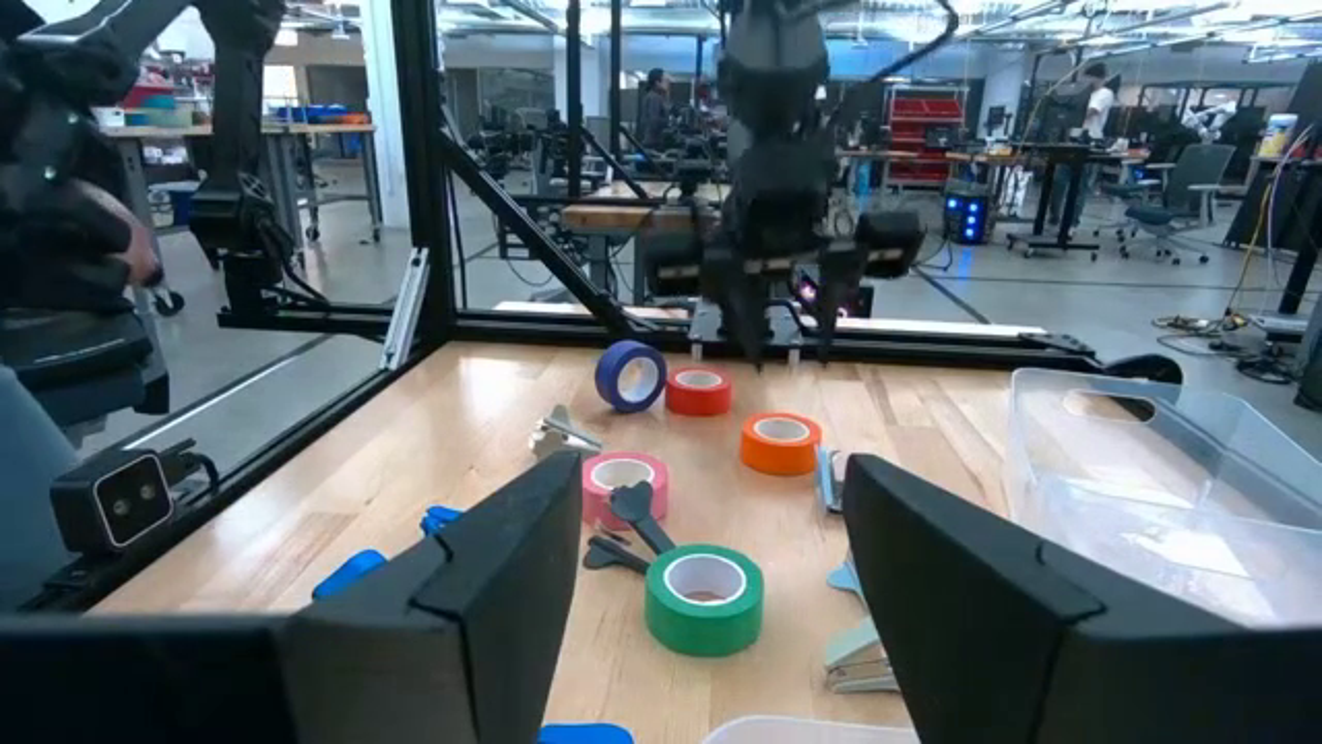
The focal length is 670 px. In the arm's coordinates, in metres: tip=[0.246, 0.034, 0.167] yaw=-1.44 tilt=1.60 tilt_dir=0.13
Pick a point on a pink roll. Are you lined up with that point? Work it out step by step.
Pink roll: at (616, 468)
Where the gripper would land, going straight down: below the picture
Gap right in the picture ≈ -0.038 m
Gap up in the picture ≈ 0.319 m
Picture right, in the arm's axes = (cos(yaw), sin(yaw)) = (cos(-1.44), sin(-1.44)) = (0.130, -0.991)
Picture up, in the arm's axes = (-sin(yaw), cos(yaw)) = (0.991, 0.130)
Move = gap right × picture right + gap up × picture up = -0.038 × (0.130, -0.991) + 0.319 × (0.991, 0.130) = (0.311, 0.079) m
New position = tip + move = (0.246, 0.034) + (0.311, 0.079) = (0.557, 0.113) m
Length of the move = √(0.311² + 0.079²) = 0.321 m
Lined up (within 0.02 m)? 0.321 ≥ 0.02, so no
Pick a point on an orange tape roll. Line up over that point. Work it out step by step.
Orange tape roll: at (781, 435)
Where the gripper would land, going straight down: below the picture
Gap right in the picture ≈ 0.086 m
Gap up in the picture ≈ 0.380 m
Picture right, in the arm's axes = (cos(yaw), sin(yaw)) = (cos(-1.44), sin(-1.44)) = (0.130, -0.991)
Picture up, in the arm's axes = (-sin(yaw), cos(yaw)) = (0.991, 0.130)
Move = gap right × picture right + gap up × picture up = 0.086 × (0.130, -0.991) + 0.380 × (0.991, 0.130) = (0.388, -0.036) m
New position = tip + move = (0.246, 0.034) + (0.388, -0.036) = (0.634, -0.002) m
Length of the move = √(0.388² + (-0.036)²) = 0.390 m
Lined up before moving (within 0.02 m)? 0.390 ≥ 0.02, so no
